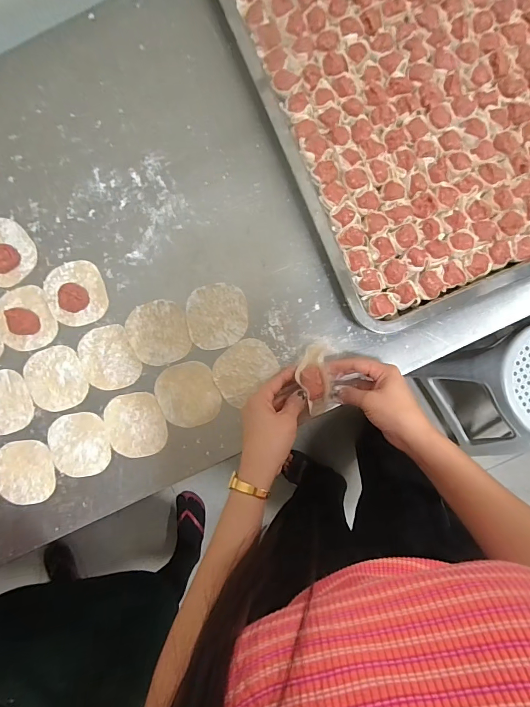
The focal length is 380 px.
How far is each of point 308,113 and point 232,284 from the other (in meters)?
0.22

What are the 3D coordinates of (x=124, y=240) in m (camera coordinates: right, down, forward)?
(-0.180, -0.143, 0.518)

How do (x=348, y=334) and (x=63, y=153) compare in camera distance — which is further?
(x=63, y=153)

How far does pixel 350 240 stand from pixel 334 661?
0.41 metres

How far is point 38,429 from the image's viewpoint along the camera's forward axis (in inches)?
19.79

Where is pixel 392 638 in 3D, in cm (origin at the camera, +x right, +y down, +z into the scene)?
(6.6, 14.6, 17.8)

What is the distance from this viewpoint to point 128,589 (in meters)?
0.78

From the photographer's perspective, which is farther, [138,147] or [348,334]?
[138,147]

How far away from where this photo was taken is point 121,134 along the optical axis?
533 millimetres

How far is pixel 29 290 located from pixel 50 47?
1.056 feet

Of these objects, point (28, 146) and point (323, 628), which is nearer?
point (323, 628)

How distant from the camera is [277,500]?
1177mm

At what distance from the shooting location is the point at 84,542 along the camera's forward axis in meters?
1.28

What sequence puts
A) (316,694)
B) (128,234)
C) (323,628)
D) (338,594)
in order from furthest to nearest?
(128,234)
(338,594)
(323,628)
(316,694)

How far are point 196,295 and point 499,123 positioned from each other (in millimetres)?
412

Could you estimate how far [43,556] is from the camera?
1.27m

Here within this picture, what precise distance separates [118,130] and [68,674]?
753 millimetres

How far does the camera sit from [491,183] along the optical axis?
0.45 metres

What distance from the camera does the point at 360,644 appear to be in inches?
7.05

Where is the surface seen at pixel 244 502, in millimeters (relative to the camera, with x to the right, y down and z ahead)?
(-19, 147, 362)

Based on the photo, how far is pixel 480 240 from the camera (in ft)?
1.47

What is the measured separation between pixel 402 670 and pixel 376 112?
53.7 cm

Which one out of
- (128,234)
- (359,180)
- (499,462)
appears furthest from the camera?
(499,462)
